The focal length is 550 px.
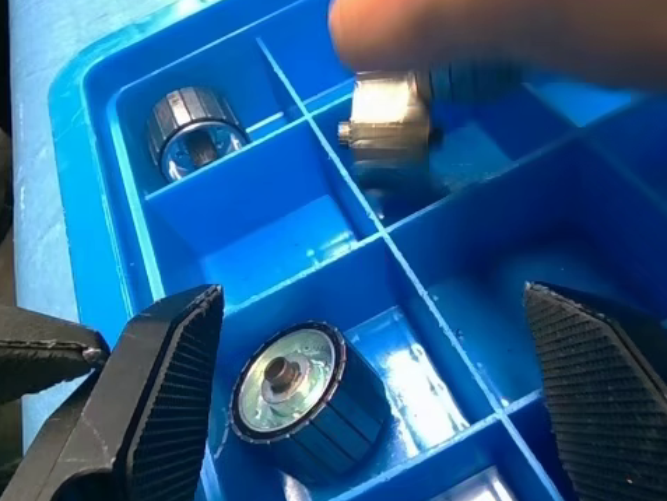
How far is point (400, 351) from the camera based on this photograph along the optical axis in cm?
15.5

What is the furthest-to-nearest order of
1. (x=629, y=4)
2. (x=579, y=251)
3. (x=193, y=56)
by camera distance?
(x=193, y=56)
(x=579, y=251)
(x=629, y=4)

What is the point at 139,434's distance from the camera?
6.4 cm

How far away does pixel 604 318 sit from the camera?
0.266ft

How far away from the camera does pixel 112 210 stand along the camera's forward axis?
145mm

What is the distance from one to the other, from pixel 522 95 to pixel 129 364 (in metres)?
0.127

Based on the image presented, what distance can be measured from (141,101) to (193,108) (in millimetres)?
21

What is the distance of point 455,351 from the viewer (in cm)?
12.2

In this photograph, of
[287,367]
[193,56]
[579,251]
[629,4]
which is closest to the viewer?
[629,4]

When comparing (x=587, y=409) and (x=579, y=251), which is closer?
(x=587, y=409)

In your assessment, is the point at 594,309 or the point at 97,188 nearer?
the point at 594,309

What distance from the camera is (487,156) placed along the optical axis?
18.0 cm

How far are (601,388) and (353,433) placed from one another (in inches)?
2.50

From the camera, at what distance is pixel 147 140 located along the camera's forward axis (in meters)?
0.189

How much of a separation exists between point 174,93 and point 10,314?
0.414 feet

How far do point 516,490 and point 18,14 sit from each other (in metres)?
0.389

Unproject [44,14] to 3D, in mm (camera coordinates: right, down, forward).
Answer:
(-181, -148, 335)

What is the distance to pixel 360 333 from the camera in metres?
0.161

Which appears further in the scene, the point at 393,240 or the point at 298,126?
the point at 298,126

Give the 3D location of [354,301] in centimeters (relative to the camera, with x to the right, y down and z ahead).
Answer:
(0.5, 1.4, 15.2)

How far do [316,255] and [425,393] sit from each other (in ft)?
0.185

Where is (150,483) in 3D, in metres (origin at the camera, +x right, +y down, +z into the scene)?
(-0.022, 0.028, 0.066)

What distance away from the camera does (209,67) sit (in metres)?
0.193
